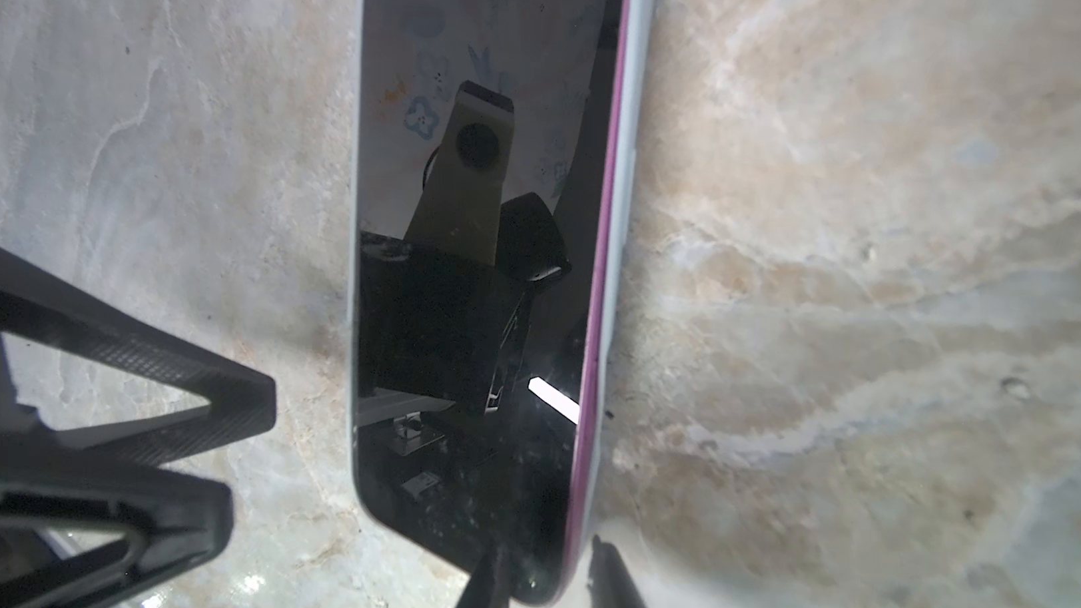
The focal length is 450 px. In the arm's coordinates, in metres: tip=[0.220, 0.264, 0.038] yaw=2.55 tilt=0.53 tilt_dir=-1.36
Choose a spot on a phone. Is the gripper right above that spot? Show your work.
Phone: at (505, 2)
Where the gripper would land: (568, 530)
Error right in the image ≈ -0.016 m
Error up in the image ≈ 0.115 m
Image right, in the arm's axes = (cos(yaw), sin(yaw)) = (cos(2.55), sin(2.55)) = (-0.830, 0.558)
Image up, in the arm's axes = (-sin(yaw), cos(yaw)) = (-0.558, -0.830)
Move = error right × image right + error up × image up = -0.016 × (-0.830, 0.558) + 0.115 × (-0.558, -0.830) = (-0.051, -0.104) m
New position = tip + move = (0.220, 0.264) + (-0.051, -0.104) = (0.169, 0.160) m
Distance to move = √((-0.051)² + (-0.104)²) = 0.116 m
Lined up (within 0.02 m)? 0.116 ≥ 0.02, so no
